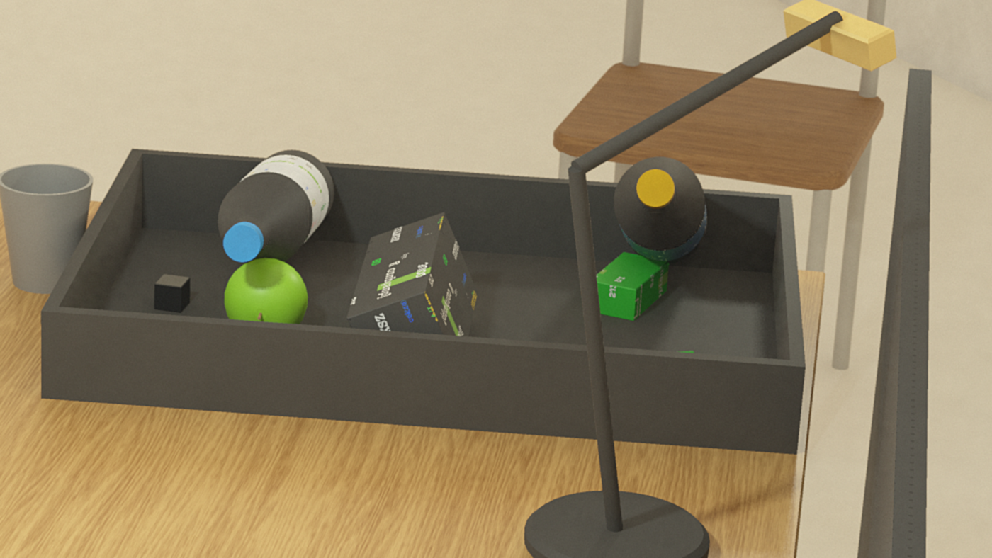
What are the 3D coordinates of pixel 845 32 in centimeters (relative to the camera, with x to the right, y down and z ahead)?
(24.7, -17.5, 211.7)

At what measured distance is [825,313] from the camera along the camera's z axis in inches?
198.36

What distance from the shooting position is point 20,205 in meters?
2.546

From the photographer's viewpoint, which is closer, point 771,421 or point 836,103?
point 771,421

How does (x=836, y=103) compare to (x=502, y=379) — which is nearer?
(x=502, y=379)

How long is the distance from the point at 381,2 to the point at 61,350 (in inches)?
170.63

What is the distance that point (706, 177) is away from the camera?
5.655 meters

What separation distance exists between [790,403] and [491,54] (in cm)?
402.8

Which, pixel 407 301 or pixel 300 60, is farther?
pixel 300 60

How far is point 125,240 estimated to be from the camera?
8.709ft

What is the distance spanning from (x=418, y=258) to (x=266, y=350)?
168 mm

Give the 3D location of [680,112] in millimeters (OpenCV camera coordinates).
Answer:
(128, -115, 2067)

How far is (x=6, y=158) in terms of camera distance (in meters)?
5.548

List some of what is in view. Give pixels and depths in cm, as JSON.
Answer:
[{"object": "bottle", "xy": [661, 209], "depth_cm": 241.3}, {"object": "cup", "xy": [43, 221], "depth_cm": 254.9}]

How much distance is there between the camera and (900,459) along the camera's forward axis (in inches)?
73.88

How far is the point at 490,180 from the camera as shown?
2.698 metres

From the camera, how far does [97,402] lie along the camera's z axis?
2375mm

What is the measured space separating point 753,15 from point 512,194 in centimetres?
406.6
